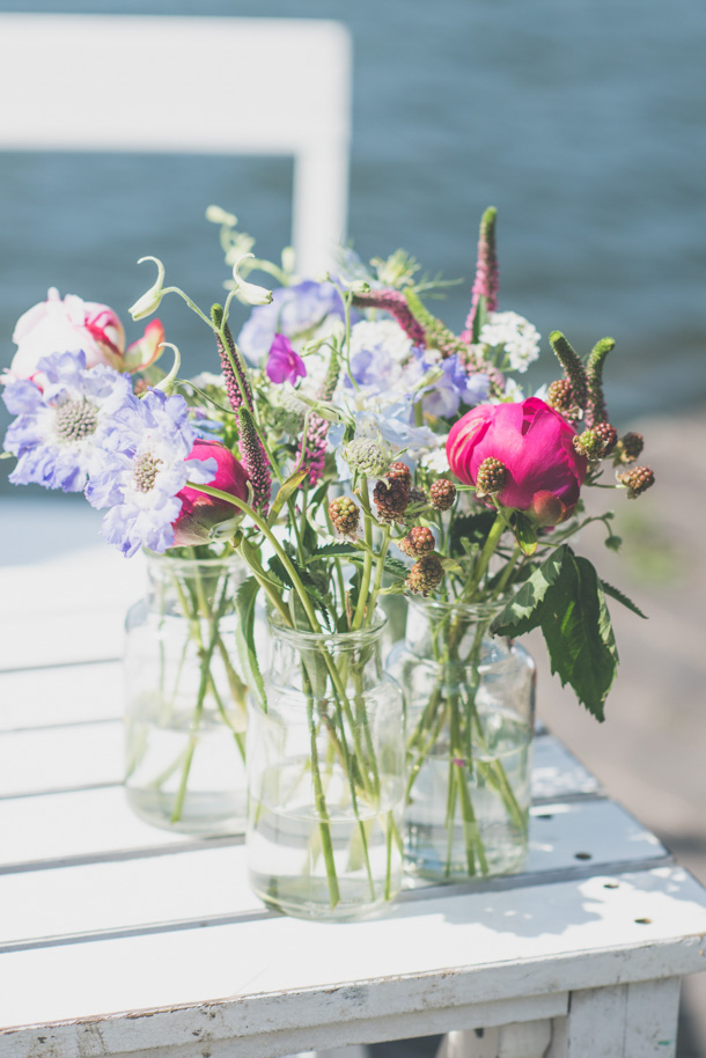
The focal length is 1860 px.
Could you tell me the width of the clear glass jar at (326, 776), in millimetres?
roughly 77 mm

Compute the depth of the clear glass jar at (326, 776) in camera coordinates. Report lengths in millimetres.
roughly 915 mm

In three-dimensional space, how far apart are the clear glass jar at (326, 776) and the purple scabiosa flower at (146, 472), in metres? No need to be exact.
roughly 0.20 m

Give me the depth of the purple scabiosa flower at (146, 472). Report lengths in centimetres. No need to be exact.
roughly 80 cm

